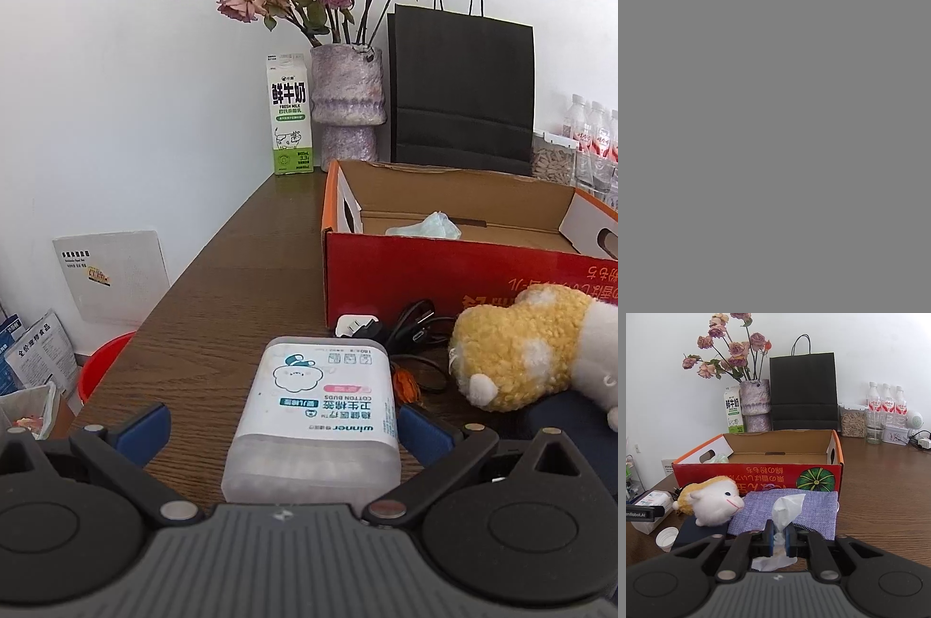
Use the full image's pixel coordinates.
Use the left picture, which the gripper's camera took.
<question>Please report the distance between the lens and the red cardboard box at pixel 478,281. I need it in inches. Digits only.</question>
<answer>8.0</answer>
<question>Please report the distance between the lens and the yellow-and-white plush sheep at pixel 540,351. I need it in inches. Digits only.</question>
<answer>5.8</answer>
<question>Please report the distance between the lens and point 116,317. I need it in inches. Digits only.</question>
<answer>41.8</answer>
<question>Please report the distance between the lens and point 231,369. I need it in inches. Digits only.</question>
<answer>8.6</answer>
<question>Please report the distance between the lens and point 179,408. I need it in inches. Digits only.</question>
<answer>7.5</answer>
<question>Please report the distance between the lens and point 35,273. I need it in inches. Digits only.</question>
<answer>40.1</answer>
